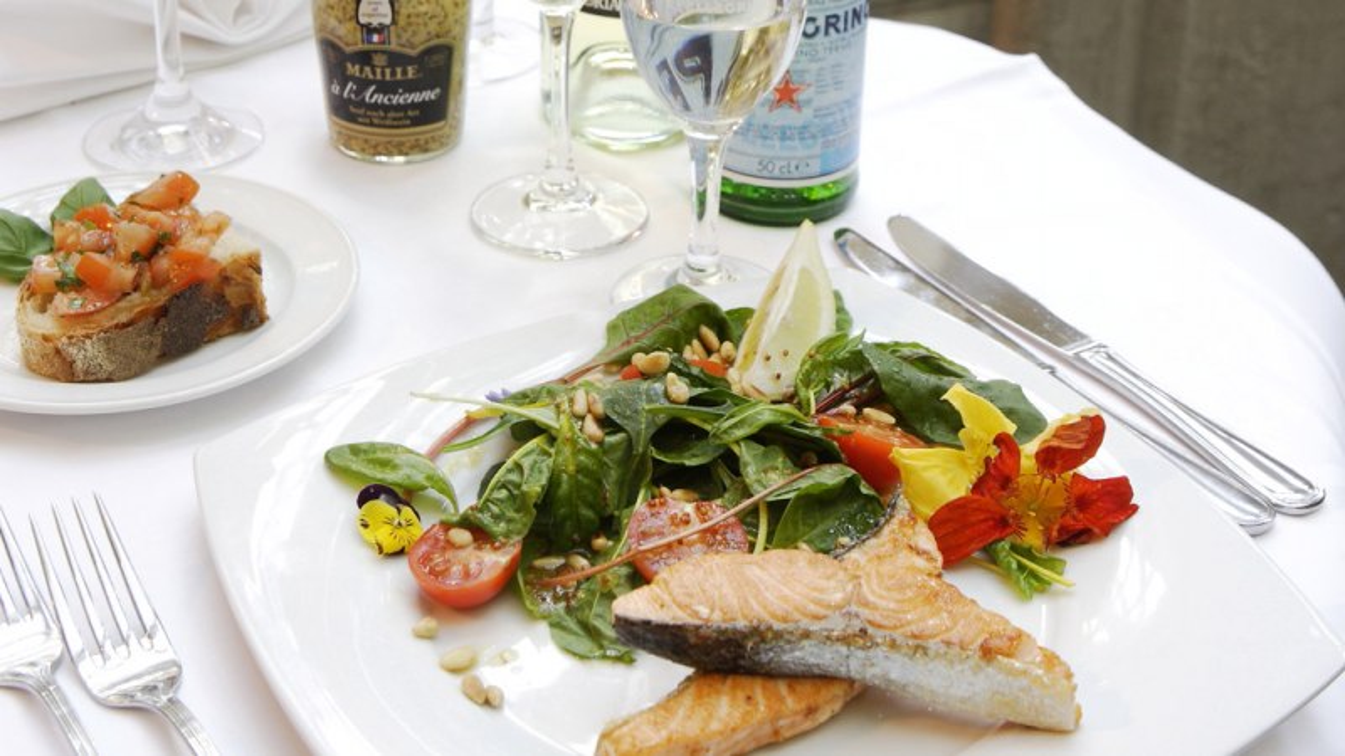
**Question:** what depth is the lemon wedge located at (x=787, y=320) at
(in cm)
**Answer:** approx. 73.6 centimeters

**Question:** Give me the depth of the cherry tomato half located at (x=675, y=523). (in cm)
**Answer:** approx. 67.4 centimeters

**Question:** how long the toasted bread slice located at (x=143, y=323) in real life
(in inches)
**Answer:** approx. 3.4 inches

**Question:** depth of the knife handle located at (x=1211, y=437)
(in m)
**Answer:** approx. 0.742 meters

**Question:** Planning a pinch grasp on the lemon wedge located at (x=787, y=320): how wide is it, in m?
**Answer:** approx. 0.025 meters

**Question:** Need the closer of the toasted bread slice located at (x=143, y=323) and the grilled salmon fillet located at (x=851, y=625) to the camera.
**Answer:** the grilled salmon fillet

